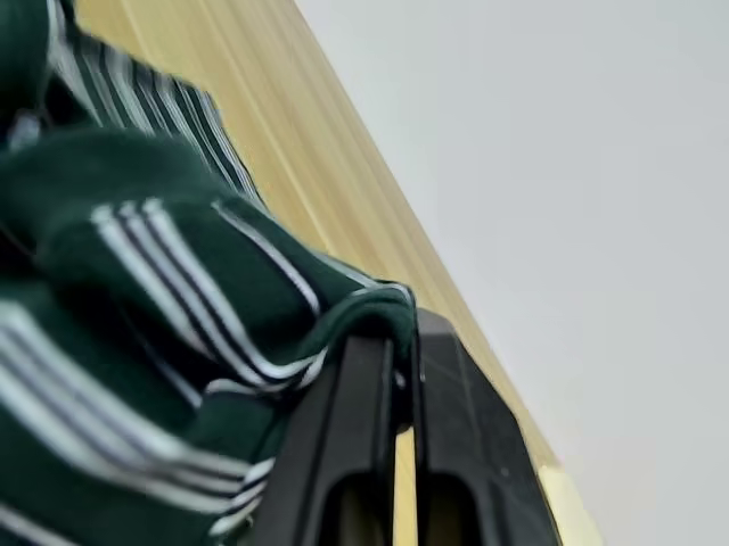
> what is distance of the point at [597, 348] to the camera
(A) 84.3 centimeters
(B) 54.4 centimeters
(B) 54.4 centimeters
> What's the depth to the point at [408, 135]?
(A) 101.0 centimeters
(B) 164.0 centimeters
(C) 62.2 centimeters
(C) 62.2 centimeters
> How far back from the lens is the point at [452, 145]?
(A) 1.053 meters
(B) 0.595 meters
(B) 0.595 meters
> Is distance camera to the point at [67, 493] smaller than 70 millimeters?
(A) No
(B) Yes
(A) No
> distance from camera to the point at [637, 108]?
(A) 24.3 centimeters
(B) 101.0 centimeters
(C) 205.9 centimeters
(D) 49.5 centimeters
(D) 49.5 centimeters
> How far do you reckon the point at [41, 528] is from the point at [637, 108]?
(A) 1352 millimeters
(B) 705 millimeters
(B) 705 millimeters
